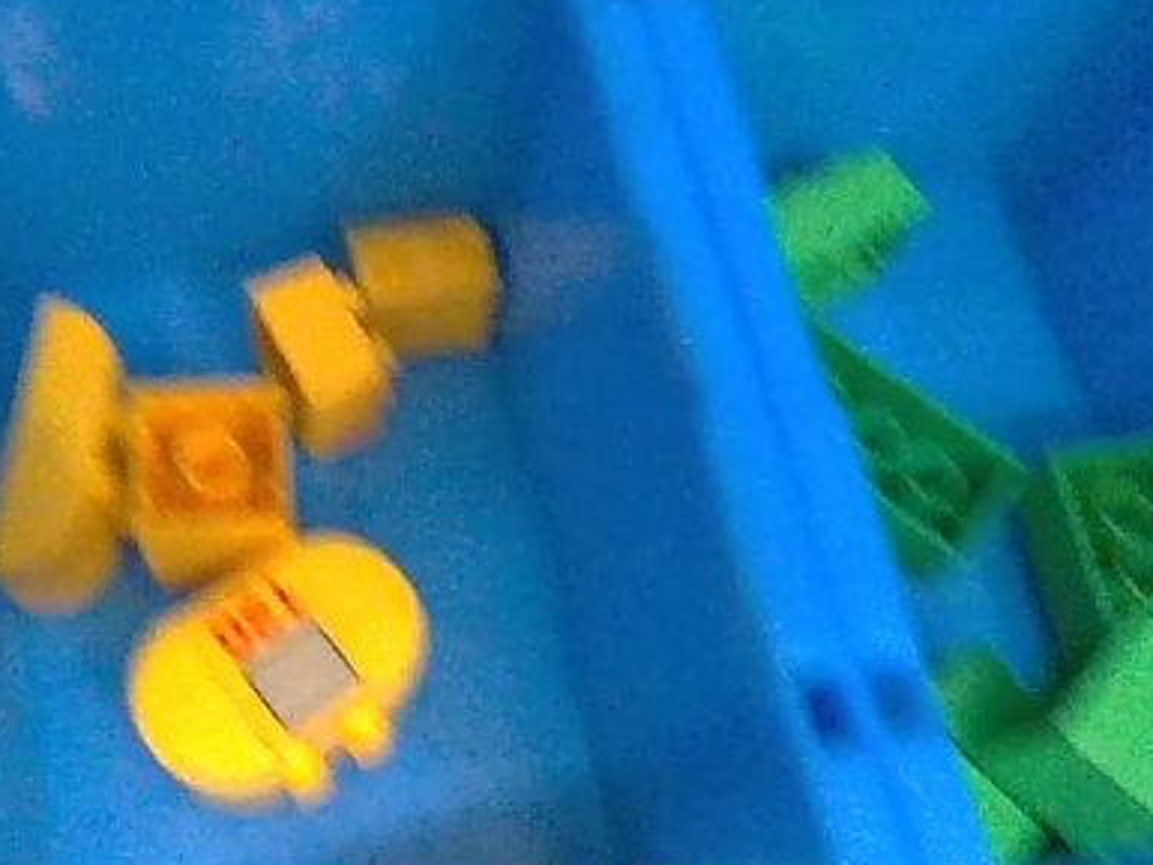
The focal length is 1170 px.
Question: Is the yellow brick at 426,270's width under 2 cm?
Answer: No

